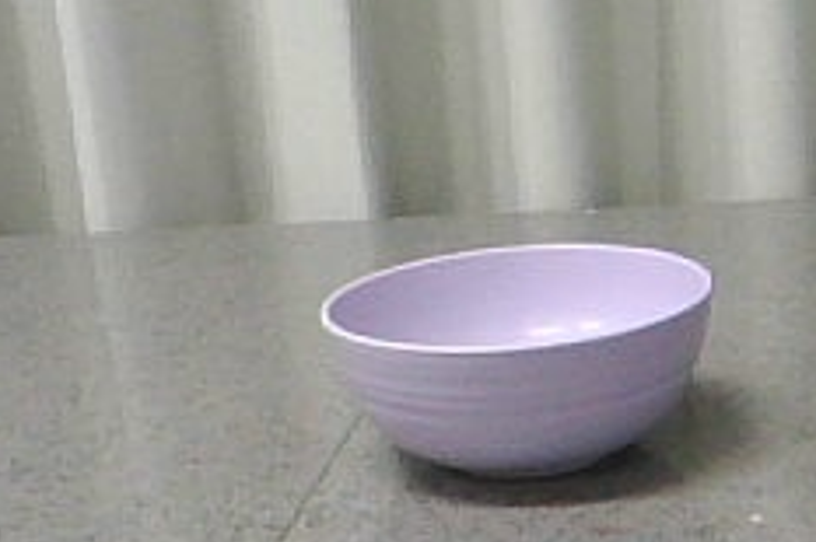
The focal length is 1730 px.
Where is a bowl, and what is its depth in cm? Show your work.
Location: (502, 361)
Opposite edges: (341, 358), (695, 358)
Span in pixels = 695 − 341 = 354 px
Actual span ≈ 11.2 cm
Depth = focal length × actual span ÷ span in pixels = 1730 × 11.2 ÷ 354 = 54.7 cm
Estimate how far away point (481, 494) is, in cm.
56.4
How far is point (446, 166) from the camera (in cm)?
101.9
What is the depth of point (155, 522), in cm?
56.1
